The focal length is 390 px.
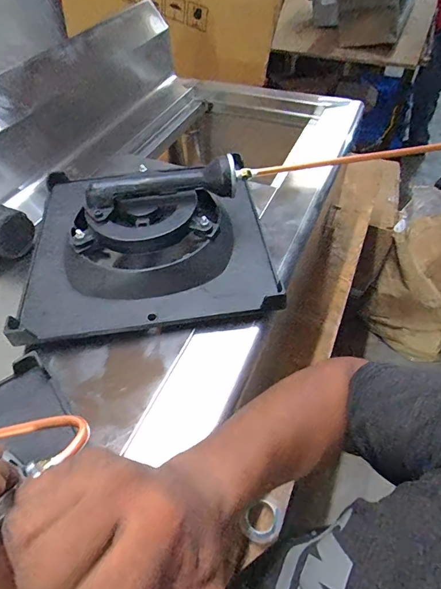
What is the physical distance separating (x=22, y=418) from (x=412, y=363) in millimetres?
1715

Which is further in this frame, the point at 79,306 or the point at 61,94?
the point at 61,94

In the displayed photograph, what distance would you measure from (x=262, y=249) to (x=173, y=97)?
1.914 ft

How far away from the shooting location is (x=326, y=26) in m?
1.909

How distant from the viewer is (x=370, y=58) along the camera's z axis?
6.436ft

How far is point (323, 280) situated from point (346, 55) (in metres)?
1.660

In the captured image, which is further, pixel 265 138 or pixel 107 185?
pixel 265 138

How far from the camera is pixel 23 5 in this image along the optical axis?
1203 millimetres

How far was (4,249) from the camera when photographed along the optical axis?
489 mm

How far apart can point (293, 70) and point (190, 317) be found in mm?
2545

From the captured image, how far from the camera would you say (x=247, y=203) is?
0.534m

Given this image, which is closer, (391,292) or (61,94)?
(61,94)

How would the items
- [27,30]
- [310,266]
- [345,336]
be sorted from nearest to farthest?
[310,266], [27,30], [345,336]

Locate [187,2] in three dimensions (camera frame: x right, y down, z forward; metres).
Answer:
(-0.086, -0.762, 1.000)

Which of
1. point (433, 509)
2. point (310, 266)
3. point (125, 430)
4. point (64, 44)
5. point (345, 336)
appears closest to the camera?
point (433, 509)

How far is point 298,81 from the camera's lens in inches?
101.70

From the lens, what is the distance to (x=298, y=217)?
0.564 metres

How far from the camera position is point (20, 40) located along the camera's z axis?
122.8 cm

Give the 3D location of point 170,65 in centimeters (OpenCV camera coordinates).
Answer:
(-10.9, -50.0, 84.4)

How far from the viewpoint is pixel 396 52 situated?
193.5 centimetres

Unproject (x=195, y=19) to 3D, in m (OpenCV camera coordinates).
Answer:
(-0.068, -0.751, 1.048)

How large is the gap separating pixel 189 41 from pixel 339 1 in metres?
1.129

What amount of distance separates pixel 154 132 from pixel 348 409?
827 millimetres
